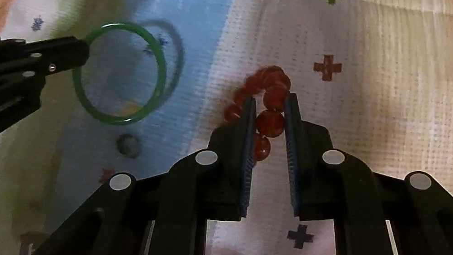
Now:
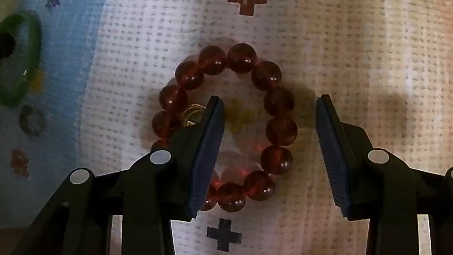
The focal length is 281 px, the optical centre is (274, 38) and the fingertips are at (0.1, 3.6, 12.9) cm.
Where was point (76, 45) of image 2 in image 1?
[184, 92]
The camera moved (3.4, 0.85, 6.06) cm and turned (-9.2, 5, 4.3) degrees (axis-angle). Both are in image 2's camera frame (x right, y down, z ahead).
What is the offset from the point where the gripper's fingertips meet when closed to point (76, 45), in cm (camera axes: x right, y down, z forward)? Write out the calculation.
Match in image 1: (184, 92)
Lens distortion: too large to triangulate
Depth by eye ≈ 13.5 cm
Right of the camera ≈ -11.7 cm
Down from the camera ≈ 0.5 cm
From the fingertips = (right, down, depth) - fingertips = (-11.7, 0.5, 13.5) - (0.1, 3.6, 12.9) = (-11.8, -3.1, 0.6) cm
Would the fingertips close on that exact spot? no
